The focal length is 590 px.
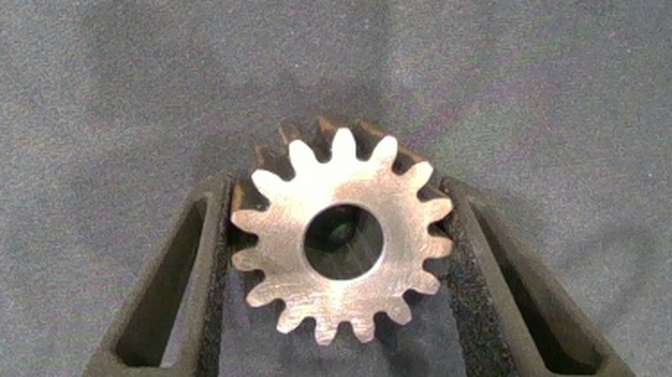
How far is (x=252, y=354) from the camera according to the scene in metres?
0.14

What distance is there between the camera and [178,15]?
11.5cm

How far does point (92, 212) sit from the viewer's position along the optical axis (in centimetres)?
12.1

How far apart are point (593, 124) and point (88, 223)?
0.380 feet

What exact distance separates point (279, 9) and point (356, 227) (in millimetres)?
47

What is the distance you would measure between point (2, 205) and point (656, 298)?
0.524 feet

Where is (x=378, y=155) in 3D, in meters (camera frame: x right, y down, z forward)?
(0.008, -0.006, 0.112)

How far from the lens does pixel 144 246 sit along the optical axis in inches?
4.92

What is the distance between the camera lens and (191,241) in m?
0.10

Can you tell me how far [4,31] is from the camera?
4.29 inches

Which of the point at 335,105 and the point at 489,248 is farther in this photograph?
the point at 335,105

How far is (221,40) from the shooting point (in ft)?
0.39

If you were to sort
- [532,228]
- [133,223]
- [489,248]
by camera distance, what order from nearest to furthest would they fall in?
1. [489,248]
2. [133,223]
3. [532,228]

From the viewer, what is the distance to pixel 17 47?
0.361 feet

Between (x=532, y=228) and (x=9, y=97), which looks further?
(x=532, y=228)

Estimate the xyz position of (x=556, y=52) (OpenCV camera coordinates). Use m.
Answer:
(0.048, -0.030, 0.134)

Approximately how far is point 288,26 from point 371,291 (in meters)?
0.06

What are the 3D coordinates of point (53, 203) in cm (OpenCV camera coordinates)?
(-6.0, 0.3, 11.9)

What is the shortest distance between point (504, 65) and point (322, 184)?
0.167 feet

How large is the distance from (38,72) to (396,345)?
0.334 feet

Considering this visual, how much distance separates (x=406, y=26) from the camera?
0.12 m

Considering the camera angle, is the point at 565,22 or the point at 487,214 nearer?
the point at 487,214

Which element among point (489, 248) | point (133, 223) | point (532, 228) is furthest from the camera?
point (532, 228)
